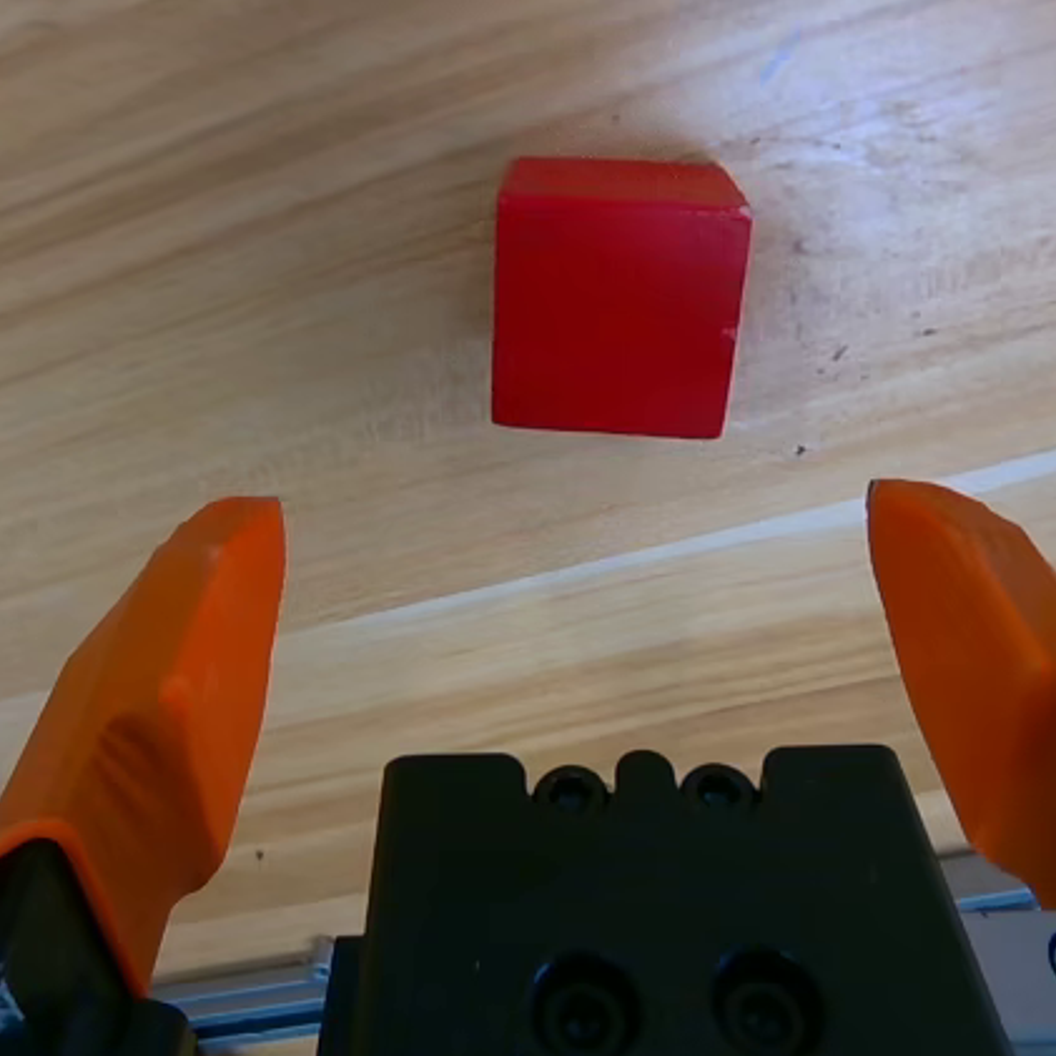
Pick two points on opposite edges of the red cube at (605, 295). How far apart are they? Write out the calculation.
Physical size: about 3.9 cm
Edge pixels: (495, 289), (738, 304)
Size in pixels = sqrt((738 - 495)^2 + (304 - 289)^2) = 243 px
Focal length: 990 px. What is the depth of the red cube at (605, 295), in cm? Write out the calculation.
Distance = focal length * physical size / size in pixels = 990 * 3.9 / 243 = 15.9 cm
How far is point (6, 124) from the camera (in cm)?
19.3
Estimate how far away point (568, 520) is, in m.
0.226
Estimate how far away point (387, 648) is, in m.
0.246
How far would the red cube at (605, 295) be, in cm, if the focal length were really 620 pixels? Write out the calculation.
Distance = focal length * physical size / size in pixels = 620 * 3.9 / 243 = 10.0 cm
